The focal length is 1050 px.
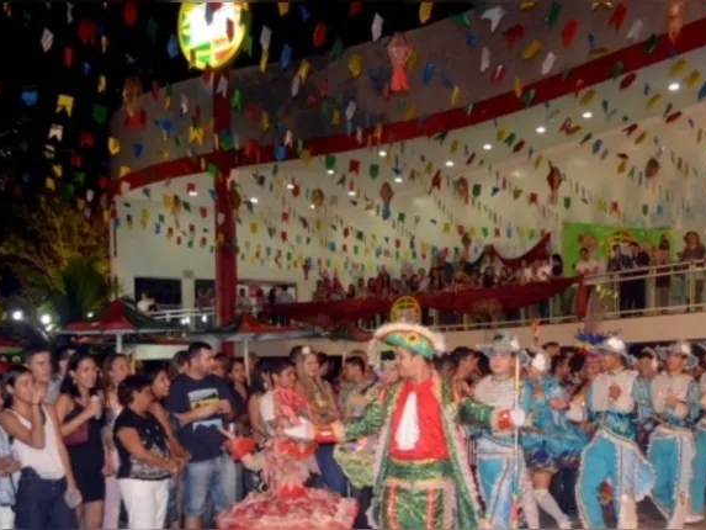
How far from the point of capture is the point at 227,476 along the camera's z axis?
843cm

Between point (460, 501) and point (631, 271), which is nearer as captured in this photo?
point (460, 501)

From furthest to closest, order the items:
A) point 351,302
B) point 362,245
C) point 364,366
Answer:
point 362,245
point 351,302
point 364,366

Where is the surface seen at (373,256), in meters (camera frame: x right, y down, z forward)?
(0.55, -0.21, 27.45)

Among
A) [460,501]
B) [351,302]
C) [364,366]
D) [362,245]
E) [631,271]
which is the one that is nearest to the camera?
[460,501]

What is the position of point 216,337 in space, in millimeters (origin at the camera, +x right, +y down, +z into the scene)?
(-2177, 1148, 16770)

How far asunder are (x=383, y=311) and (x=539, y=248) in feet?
12.1

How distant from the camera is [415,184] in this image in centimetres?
2555

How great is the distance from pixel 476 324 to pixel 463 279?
1093 mm

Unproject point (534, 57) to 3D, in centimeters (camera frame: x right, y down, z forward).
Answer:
(301, -345, 1733)

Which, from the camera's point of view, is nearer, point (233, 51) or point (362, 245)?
point (233, 51)

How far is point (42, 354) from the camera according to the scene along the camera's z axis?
728 centimetres

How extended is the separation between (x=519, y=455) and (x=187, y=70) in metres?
22.8

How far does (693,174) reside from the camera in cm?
1887

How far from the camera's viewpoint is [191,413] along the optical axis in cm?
824

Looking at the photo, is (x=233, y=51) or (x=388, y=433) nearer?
(x=388, y=433)

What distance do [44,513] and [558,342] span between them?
1137 centimetres

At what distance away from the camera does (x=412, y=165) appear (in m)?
23.6

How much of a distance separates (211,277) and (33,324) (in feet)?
33.3

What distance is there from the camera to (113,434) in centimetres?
739

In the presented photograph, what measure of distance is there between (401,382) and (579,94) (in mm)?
11483

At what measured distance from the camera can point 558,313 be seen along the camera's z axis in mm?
17318

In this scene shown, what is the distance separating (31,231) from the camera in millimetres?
19925
